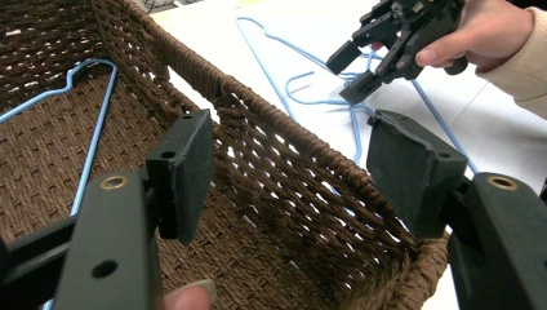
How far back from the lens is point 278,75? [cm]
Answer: Somewhere near 37.7 centimetres.
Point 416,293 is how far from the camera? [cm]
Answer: 9.6 centimetres, roughly.
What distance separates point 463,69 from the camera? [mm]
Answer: Roughly 321 millimetres from the viewpoint.
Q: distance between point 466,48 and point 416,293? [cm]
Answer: About 25.8 centimetres.
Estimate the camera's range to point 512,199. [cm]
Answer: Point 512,199 sits about 6.6 centimetres away.
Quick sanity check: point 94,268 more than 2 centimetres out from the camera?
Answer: Yes.
